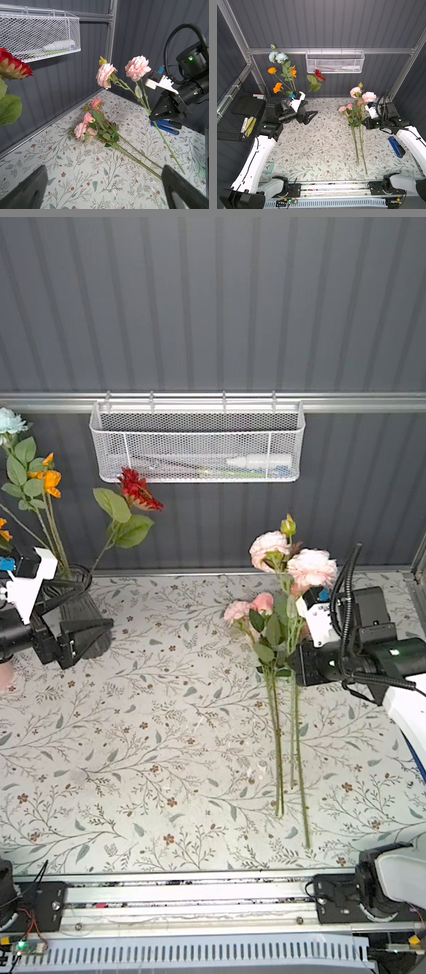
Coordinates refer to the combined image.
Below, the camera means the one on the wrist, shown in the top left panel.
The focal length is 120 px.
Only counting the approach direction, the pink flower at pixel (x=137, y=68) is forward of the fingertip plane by 28.8 cm.
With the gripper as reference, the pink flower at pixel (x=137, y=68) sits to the right.
